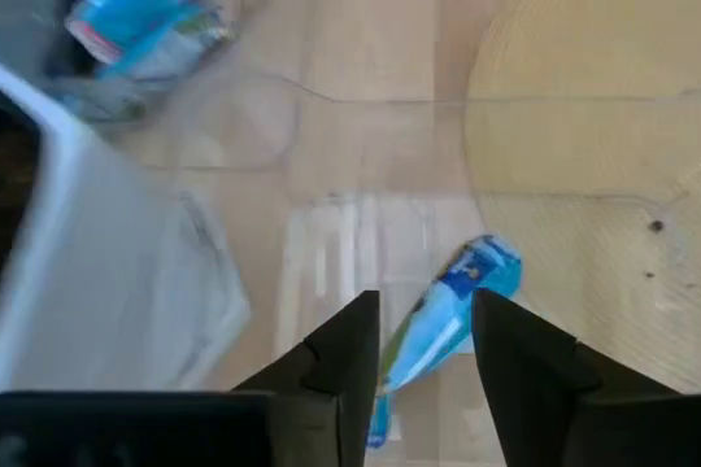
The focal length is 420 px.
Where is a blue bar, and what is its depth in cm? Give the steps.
Position in the image: (444, 323)
Opposite edges: (403, 318), (449, 355)
Span in the image = √((449 - 403)² + (355 - 318)²) = 59 px
Real span ≈ 2.9 cm
Distance = focal length · real span / span in the image = 420 · 2.9 / 59 = 20.6 cm
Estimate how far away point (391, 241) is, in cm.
25.2
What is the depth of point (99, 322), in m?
0.14
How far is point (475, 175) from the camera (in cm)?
26.0
